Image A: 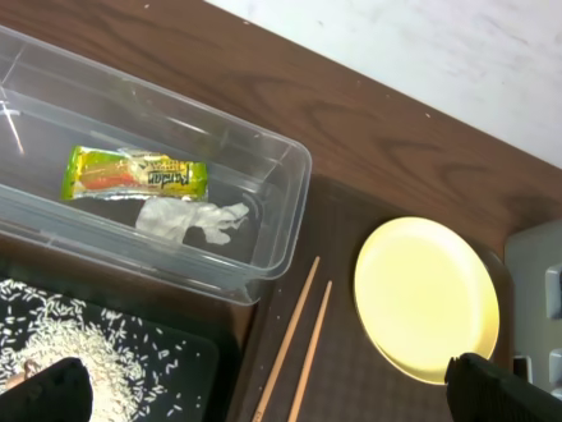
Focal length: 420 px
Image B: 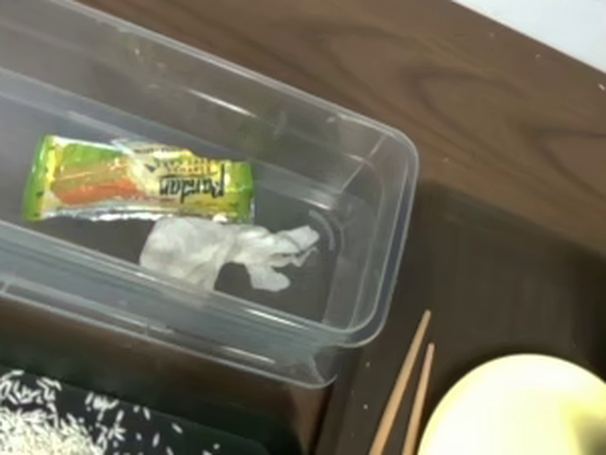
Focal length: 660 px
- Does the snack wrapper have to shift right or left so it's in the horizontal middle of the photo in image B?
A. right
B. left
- A.
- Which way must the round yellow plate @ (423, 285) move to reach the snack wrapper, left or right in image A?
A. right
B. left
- B.
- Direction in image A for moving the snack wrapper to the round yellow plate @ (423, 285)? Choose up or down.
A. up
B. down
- B.
